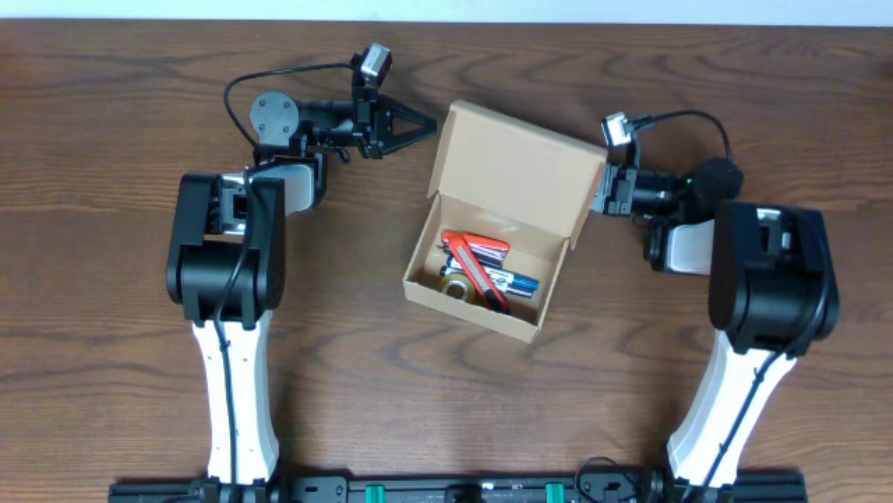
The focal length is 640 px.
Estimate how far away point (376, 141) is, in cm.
79.2
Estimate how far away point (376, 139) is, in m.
0.792
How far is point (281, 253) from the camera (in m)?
0.621
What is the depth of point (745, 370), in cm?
58.8
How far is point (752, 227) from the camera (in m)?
0.580
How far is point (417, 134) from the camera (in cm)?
80.9
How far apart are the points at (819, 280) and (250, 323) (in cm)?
51.2
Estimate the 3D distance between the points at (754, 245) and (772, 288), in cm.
4.3
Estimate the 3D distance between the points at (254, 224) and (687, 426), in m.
0.491
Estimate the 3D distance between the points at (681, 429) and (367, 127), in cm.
51.4
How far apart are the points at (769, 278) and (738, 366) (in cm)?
8.8
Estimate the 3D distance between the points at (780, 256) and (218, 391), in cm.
55.9
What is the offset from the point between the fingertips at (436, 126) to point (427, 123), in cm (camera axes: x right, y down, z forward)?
-1.1, -0.2, -0.6
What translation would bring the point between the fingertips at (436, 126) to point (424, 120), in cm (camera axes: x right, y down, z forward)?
-1.4, -0.6, -0.7
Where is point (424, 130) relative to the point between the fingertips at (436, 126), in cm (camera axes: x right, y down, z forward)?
-1.4, 0.7, -0.8
